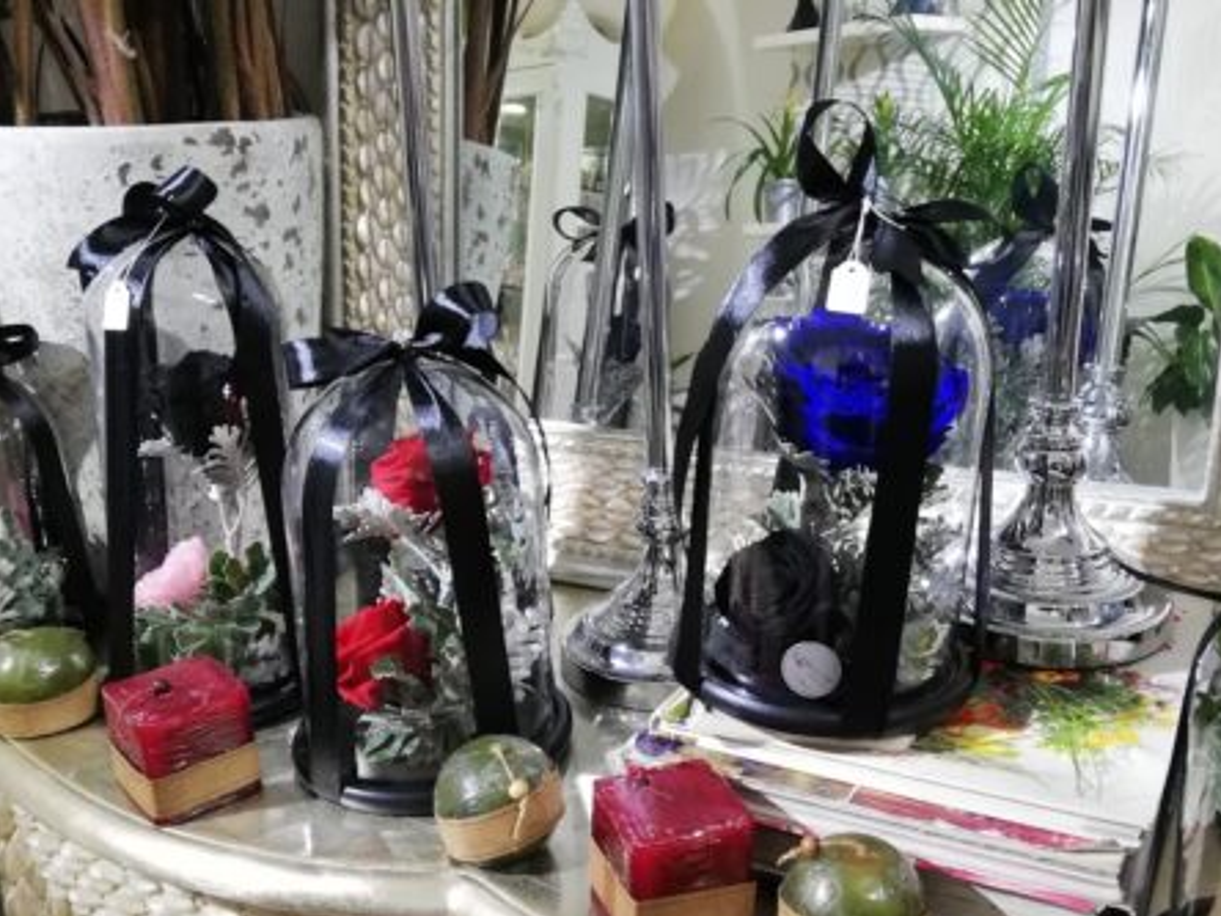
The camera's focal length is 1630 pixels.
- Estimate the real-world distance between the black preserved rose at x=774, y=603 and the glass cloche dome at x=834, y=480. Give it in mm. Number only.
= 69
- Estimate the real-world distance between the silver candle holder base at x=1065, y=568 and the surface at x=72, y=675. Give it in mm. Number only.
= 542
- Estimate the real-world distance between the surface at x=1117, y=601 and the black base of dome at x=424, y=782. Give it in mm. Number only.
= 383
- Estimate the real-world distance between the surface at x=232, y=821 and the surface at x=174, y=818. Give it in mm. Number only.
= 27
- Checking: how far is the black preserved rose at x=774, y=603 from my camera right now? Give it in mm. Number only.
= 783
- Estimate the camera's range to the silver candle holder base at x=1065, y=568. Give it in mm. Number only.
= 900
